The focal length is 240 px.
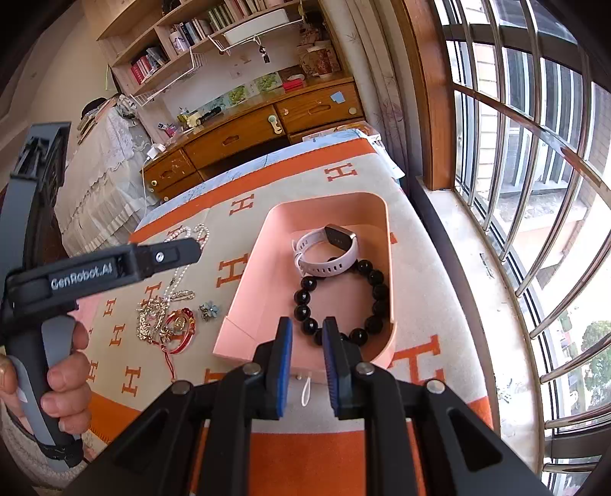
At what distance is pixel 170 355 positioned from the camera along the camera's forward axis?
23.3 centimetres

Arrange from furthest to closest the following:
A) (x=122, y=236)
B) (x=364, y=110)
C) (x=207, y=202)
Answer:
(x=122, y=236)
(x=364, y=110)
(x=207, y=202)

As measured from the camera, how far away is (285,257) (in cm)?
26.4

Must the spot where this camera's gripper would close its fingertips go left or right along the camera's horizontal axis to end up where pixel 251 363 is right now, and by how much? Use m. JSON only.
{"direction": "left", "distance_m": 0.022}

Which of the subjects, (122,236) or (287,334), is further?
(122,236)

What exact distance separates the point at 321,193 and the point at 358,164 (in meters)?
0.086

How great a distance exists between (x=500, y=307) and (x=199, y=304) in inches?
25.32

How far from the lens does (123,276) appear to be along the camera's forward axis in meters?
0.087

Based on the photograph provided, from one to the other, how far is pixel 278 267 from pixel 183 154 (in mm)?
1036

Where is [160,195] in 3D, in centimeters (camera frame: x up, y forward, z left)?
(38.7, 111.7, 84.1)

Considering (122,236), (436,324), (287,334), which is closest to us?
(287,334)

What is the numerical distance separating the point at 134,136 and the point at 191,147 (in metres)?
0.544

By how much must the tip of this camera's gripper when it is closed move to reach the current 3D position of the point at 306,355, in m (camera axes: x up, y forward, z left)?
(-0.040, 0.054, 0.001)

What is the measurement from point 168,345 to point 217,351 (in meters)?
0.136

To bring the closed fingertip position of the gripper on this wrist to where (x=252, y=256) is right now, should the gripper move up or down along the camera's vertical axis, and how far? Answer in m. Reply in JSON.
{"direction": "up", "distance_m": 0.043}

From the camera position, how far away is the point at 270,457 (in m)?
0.137

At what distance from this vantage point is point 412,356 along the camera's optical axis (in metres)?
0.156

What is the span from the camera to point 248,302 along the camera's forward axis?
0.205 metres

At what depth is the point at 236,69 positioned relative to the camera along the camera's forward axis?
3.285 ft

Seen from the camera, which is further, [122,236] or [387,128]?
[122,236]

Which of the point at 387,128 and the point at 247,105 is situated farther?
the point at 247,105

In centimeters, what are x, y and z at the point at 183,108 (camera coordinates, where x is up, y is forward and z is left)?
(103.9, 115.3, 82.4)

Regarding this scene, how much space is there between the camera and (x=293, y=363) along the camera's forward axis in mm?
183

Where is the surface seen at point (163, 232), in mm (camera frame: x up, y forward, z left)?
(68, 449, 319)

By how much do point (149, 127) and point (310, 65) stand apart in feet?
3.319

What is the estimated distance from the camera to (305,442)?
0.457ft

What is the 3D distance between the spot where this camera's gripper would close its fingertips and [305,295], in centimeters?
8.2
